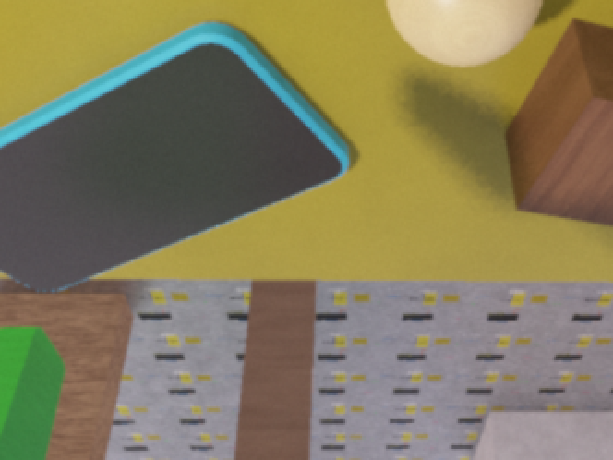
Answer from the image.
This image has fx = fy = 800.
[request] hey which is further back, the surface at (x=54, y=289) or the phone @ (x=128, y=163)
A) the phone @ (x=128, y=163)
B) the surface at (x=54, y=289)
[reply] B
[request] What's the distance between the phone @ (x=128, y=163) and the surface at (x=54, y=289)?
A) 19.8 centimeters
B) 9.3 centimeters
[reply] B
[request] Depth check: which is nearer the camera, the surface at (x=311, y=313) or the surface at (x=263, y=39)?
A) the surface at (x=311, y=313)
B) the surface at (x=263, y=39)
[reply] B
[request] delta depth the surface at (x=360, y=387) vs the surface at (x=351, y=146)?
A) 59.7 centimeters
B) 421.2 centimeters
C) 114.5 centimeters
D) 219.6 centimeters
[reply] D
